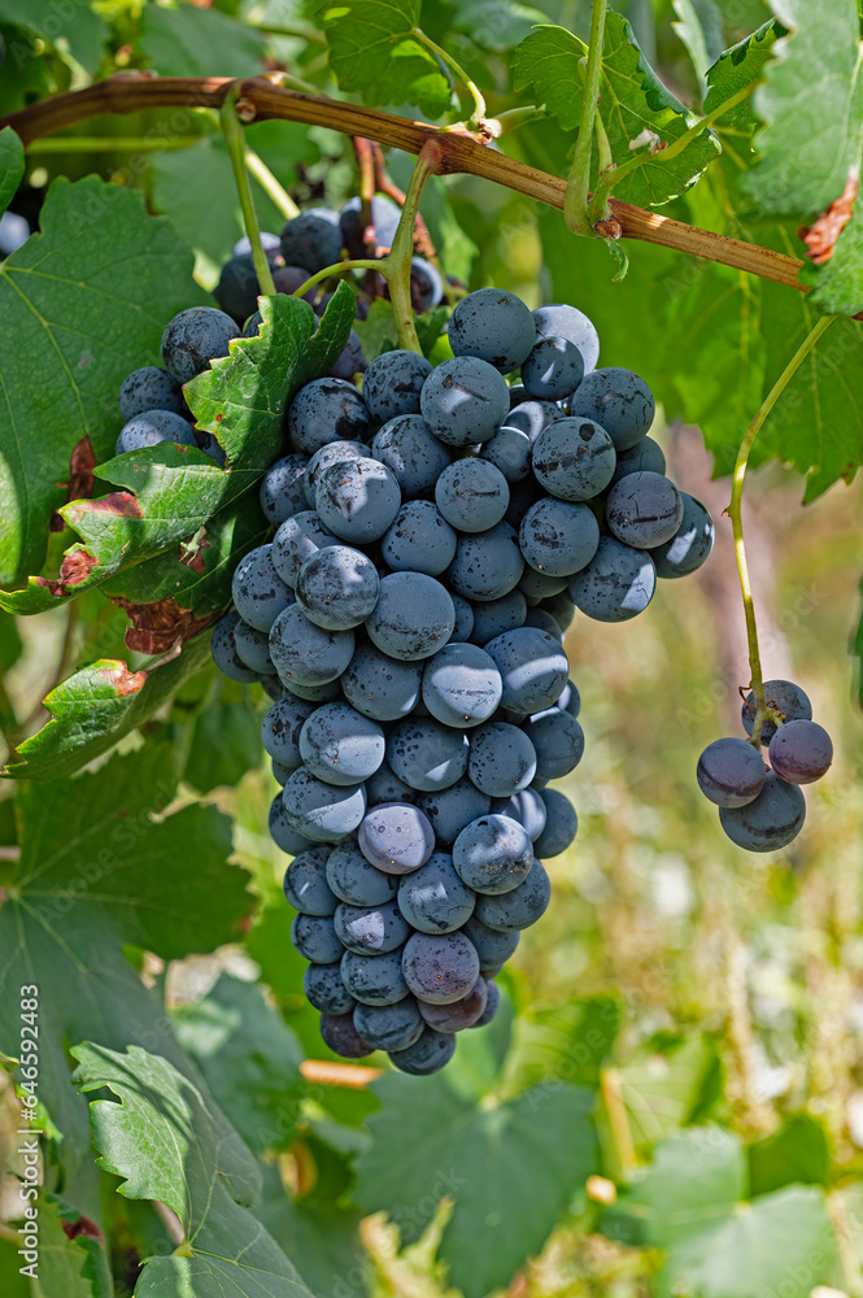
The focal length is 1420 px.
Query: How far is the single grape at pixel (465, 401) from me, looking through this camera (inches)?
Result: about 10 in
Query: Tell me how far into the scene the grape leaf at pixel (617, 105) sits, measured from the camera. In inches, please.
Result: about 12 in
Query: Range to the bunch of grapes at pixel (430, 632) (inches)?
Result: about 10 in
Query: I want to know how far the grape stem at pixel (737, 522) is from the camera. In inches, please.
Result: about 11 in
Query: distance from the bunch of grapes at pixel (430, 632) to the point at (800, 445) (inches)?
Result: about 7 in
Query: Work out whether the point at (99, 340) or the point at (665, 514) is the more distant one.
Result: the point at (99, 340)
